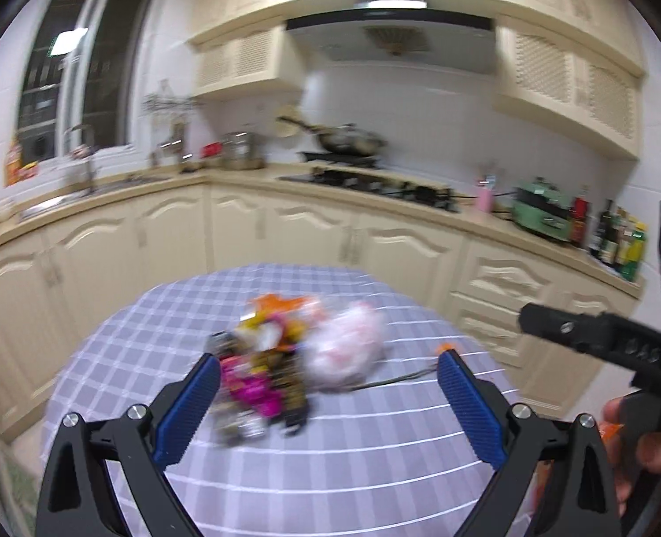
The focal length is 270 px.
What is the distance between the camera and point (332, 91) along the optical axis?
1379 mm

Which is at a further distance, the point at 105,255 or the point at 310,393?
the point at 105,255

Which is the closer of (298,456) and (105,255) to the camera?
(298,456)

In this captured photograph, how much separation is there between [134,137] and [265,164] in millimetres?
952

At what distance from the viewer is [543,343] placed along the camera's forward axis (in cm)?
78.2

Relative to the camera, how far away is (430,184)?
99.2 cm

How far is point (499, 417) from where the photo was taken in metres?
0.061

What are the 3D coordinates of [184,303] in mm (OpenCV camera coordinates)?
(-228, 52, 378)

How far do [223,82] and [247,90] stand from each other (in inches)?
7.02

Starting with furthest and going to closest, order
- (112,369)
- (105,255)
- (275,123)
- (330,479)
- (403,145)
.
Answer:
(275,123) > (403,145) > (105,255) > (112,369) > (330,479)

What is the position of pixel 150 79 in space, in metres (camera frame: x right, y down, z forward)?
(-1.159, -1.245, 1.140)

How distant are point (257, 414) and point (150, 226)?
1165mm

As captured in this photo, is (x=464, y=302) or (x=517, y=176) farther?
(x=517, y=176)

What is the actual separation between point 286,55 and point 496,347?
1778mm

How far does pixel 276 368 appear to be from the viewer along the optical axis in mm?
256

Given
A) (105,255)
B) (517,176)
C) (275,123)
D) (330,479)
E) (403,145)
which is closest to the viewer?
(330,479)

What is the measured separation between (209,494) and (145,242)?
1.203 m

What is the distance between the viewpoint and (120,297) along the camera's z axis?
951 millimetres

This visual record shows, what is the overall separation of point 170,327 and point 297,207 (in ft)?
2.744

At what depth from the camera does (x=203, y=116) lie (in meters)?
1.637

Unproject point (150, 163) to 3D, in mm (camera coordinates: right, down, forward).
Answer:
(-1190, -711, 1412)

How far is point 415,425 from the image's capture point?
0.744 ft

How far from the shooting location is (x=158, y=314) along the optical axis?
0.341m
